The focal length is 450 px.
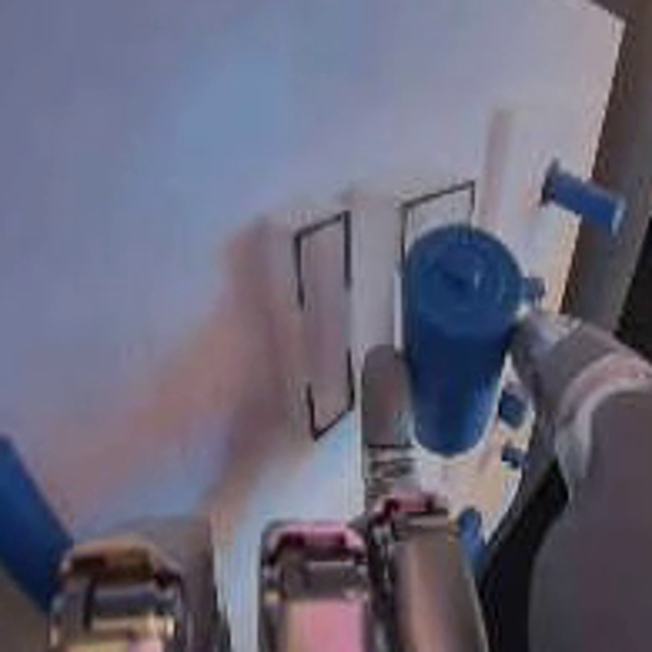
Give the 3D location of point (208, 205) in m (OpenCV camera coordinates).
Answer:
(-0.028, -0.023, 0.111)

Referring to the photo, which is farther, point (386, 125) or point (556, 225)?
point (556, 225)

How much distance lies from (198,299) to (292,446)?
5.8cm

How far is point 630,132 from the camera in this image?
13.23 inches

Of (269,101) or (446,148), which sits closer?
(269,101)

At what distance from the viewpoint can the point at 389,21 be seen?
129 millimetres

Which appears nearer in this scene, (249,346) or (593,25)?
(249,346)

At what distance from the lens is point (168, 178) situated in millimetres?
102

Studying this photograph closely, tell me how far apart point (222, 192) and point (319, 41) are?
1.57 inches

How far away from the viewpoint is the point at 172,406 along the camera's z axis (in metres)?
0.12

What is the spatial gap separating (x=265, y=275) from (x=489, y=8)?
0.383ft

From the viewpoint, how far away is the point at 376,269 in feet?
0.45

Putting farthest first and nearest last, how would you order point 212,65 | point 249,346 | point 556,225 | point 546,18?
point 556,225 → point 546,18 → point 249,346 → point 212,65

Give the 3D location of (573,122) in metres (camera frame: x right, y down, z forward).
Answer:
(0.136, -0.106, 0.236)

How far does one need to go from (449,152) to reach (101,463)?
14.0cm

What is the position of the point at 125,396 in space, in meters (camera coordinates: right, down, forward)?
(-0.049, 0.011, 0.107)

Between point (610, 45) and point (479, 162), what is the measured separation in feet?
0.52

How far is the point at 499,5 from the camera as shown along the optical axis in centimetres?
15.8

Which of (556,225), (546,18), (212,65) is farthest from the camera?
(556,225)

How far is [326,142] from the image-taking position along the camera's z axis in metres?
0.13

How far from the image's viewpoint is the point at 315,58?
0.12 metres

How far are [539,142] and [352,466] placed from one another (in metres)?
0.16

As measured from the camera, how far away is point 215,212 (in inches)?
4.42
